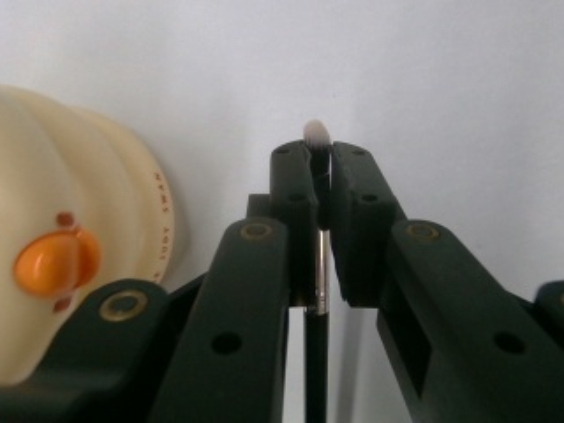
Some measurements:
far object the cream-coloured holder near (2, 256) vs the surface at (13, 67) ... The surface at (13, 67).
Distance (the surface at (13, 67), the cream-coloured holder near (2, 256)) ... 15 cm.
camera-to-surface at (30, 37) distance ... 19 cm.
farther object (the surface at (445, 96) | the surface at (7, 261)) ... The surface at (445, 96).
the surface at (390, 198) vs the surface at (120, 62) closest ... The surface at (390, 198).
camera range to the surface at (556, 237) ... 16 cm.
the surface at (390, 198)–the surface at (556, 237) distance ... 13 cm.
